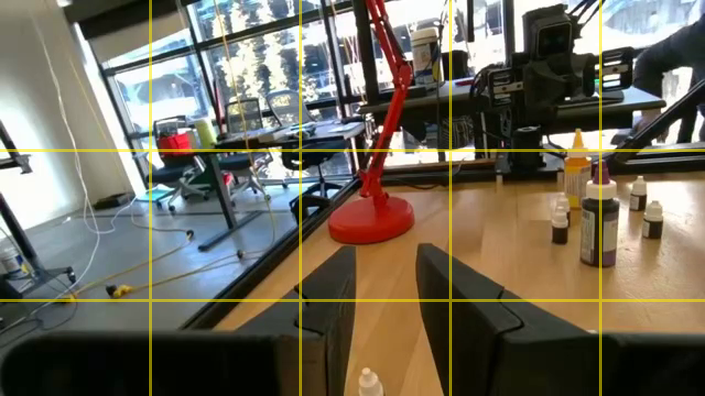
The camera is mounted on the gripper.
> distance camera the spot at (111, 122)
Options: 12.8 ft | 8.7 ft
12.8 ft
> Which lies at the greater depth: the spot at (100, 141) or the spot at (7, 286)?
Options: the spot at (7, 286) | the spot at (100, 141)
the spot at (100, 141)
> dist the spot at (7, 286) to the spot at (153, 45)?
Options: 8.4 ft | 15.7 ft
8.4 ft
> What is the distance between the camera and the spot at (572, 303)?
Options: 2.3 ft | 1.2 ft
1.2 ft
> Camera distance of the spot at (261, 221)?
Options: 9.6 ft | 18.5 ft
9.6 ft
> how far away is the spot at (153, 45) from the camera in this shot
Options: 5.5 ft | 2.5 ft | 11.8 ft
11.8 ft
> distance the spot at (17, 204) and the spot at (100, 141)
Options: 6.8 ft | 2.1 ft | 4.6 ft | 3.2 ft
3.2 ft
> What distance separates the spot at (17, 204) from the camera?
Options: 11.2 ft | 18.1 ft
11.2 ft
